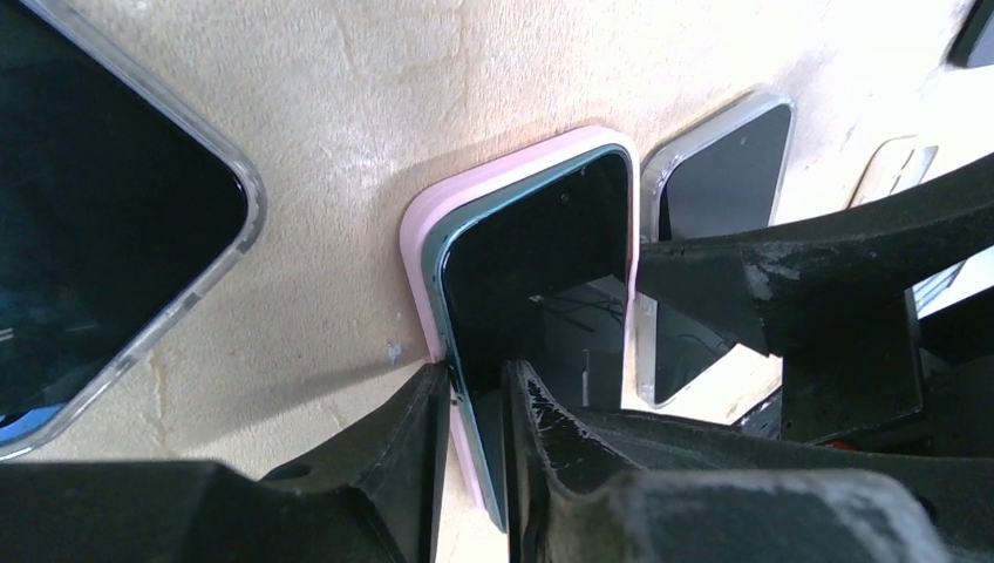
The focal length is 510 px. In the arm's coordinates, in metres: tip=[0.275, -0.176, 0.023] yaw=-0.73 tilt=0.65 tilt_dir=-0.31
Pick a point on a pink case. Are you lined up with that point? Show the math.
Pink case: pixel (505, 170)
Going straight down, the gripper lands at: (478, 371)
Gap right in the picture ~ 0.013 m
Gap up in the picture ~ 0.056 m
Picture right, in the arm's axes = (cos(yaw), sin(yaw)) = (cos(-0.73), sin(-0.73)) = (0.745, -0.667)
Picture up, in the arm's axes = (-sin(yaw), cos(yaw)) = (0.667, 0.745)
Move = gap right * picture right + gap up * picture up = 0.013 * (0.745, -0.667) + 0.056 * (0.667, 0.745) = (0.047, 0.033) m
New position = tip + move = (0.275, -0.176) + (0.047, 0.033) = (0.322, -0.143) m
Distance to move = sqrt(0.047**2 + 0.033**2) = 0.057 m
Lined up (within 0.02 m)? 0.057 >= 0.02, so no
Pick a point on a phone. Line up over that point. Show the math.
Phone: pixel (713, 176)
Going straight down, the gripper lands at: (478, 371)
Gap right in the picture ~ 0.103 m
Gap up in the picture ~ 0.037 m
Picture right, in the arm's axes = (cos(yaw), sin(yaw)) = (cos(-0.73), sin(-0.73)) = (0.745, -0.667)
Picture up, in the arm's axes = (-sin(yaw), cos(yaw)) = (0.667, 0.745)
Move = gap right * picture right + gap up * picture up = 0.103 * (0.745, -0.667) + 0.037 * (0.667, 0.745) = (0.101, -0.041) m
New position = tip + move = (0.275, -0.176) + (0.101, -0.041) = (0.376, -0.217) m
Distance to move = sqrt(0.101**2 + (-0.041)**2) = 0.109 m
Lined up before moving (within 0.02 m)? 0.109 >= 0.02, so no
